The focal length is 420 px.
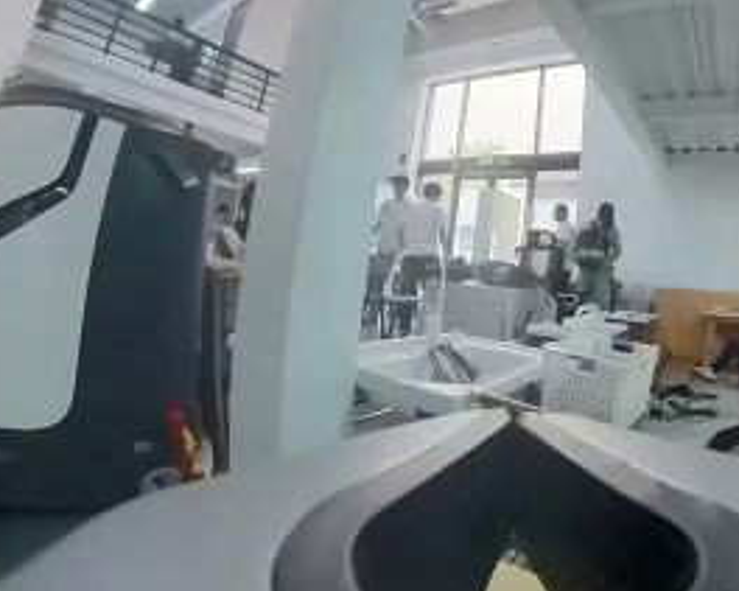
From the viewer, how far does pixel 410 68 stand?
22.002 feet

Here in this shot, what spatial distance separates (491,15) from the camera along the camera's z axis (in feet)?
16.981

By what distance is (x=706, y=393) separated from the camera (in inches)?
113.38

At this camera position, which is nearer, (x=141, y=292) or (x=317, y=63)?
(x=317, y=63)

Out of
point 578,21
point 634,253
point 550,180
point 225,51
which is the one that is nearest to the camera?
point 578,21

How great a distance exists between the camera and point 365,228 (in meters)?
1.004

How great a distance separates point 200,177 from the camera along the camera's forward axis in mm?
1158

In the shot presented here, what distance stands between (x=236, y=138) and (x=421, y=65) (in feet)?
10.713

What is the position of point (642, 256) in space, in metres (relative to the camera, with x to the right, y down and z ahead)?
(3.407, -0.384, 4.588)

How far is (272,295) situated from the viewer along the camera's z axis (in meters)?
0.963

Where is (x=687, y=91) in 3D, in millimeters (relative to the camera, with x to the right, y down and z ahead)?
(2719, -1748, 2674)

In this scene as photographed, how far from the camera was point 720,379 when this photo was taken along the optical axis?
3424 mm

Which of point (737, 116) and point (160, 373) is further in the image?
point (737, 116)

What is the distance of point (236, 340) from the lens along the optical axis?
1079 mm

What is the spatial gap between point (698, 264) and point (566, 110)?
9.070 ft

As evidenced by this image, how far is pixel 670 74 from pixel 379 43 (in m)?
3.078

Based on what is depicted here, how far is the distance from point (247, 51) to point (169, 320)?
652.3 cm

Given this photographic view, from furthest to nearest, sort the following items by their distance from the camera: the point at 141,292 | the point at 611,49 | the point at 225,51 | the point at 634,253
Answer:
the point at 225,51, the point at 634,253, the point at 611,49, the point at 141,292

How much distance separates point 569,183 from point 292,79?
16.733 ft

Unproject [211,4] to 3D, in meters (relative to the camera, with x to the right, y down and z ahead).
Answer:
(-3.079, -4.772, 6.454)

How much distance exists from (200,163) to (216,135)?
233.32 inches

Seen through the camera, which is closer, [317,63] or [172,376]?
[317,63]

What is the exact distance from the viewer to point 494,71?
5574mm
